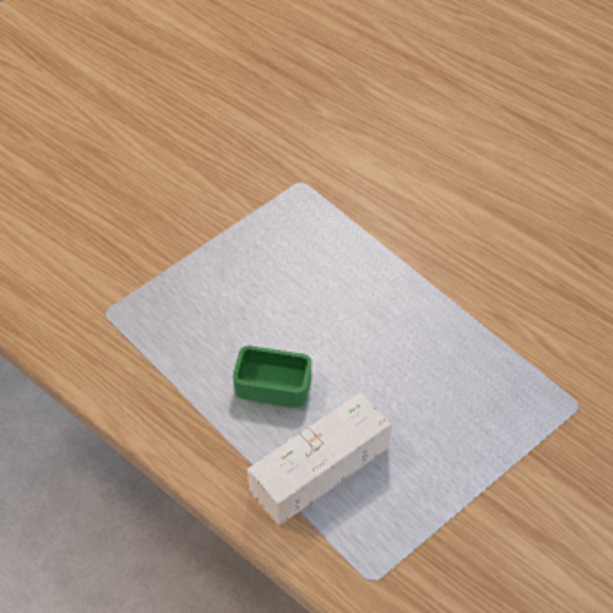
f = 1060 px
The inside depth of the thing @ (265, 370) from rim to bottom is 2.4 cm.
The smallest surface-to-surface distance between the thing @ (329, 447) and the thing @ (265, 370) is 4.6 cm.
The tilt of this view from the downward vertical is 38°.
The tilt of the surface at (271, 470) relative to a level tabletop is 0°.
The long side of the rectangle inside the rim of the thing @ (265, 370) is 6.9 cm.
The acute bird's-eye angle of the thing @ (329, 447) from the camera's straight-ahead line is 51°.
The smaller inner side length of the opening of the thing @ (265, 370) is 4.0 cm.
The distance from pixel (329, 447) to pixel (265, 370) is 14.4 cm.
